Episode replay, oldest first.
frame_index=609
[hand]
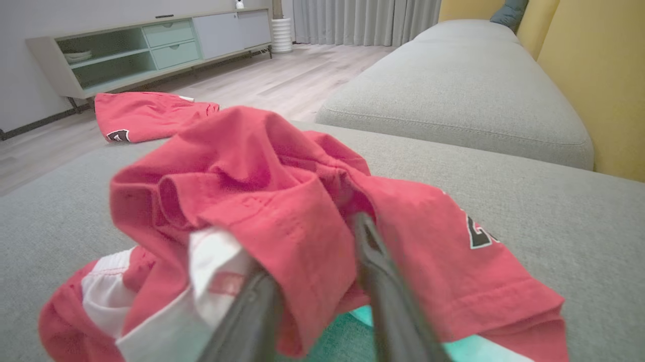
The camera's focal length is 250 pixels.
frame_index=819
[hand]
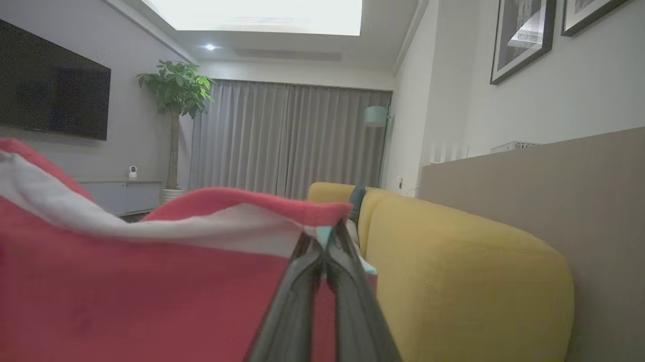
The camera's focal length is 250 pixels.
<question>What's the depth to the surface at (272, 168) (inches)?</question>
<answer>approx. 154.0 in</answer>
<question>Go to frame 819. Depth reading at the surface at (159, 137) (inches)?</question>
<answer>approx. 128.9 in</answer>
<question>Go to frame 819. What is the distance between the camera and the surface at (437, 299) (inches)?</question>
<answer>approx. 18.7 in</answer>
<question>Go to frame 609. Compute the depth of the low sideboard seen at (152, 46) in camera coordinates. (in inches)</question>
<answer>approx. 70.2 in</answer>
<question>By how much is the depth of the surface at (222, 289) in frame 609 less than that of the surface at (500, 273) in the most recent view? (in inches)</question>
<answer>14.8 in</answer>
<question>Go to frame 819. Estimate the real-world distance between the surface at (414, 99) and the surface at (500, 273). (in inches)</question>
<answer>approx. 80.5 in</answer>
